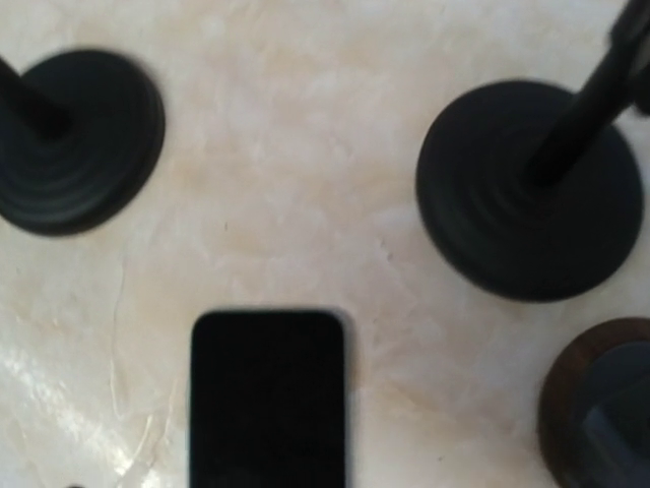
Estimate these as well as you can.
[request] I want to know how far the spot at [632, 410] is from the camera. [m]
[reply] 0.158m
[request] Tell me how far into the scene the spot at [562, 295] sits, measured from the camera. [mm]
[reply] 220mm
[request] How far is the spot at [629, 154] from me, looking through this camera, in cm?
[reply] 23.0cm
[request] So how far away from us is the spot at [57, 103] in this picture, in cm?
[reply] 25.5cm
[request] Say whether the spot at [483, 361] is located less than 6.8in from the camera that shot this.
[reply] Nope
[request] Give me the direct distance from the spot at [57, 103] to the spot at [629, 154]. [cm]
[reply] 29.6cm
